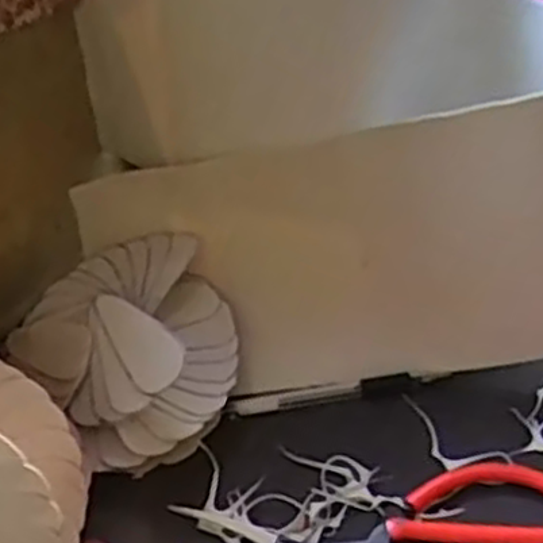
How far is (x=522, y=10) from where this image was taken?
0.600 meters

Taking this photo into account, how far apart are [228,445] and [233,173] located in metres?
0.155

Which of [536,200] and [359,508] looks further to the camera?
[536,200]

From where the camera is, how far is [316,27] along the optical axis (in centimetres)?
59.4

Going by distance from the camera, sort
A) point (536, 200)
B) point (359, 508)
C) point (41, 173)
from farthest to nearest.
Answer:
point (41, 173) > point (536, 200) > point (359, 508)

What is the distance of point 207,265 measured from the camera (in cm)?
56.8

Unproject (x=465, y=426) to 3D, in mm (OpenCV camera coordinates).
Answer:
(107, 86, 506)

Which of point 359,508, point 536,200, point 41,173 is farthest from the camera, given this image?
point 41,173

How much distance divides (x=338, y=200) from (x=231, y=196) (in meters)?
0.064

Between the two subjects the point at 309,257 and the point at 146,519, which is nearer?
the point at 146,519

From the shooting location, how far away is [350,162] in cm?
50.9

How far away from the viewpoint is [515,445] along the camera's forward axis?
49.5 centimetres

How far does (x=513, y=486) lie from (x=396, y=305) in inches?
5.29

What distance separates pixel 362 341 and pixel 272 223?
9.5 cm

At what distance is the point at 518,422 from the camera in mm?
506

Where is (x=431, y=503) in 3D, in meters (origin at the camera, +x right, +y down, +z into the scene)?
(0.082, 0.118, 0.461)

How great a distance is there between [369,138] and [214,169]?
9.3 centimetres

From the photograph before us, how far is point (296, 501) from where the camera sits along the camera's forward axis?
470mm

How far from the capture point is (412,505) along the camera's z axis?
0.458m

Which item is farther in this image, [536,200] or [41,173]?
[41,173]

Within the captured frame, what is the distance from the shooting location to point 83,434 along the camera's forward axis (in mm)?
487

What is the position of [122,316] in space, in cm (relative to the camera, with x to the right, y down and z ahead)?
(-8.1, 2.5, 49.7)

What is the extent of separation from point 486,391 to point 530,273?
71 millimetres
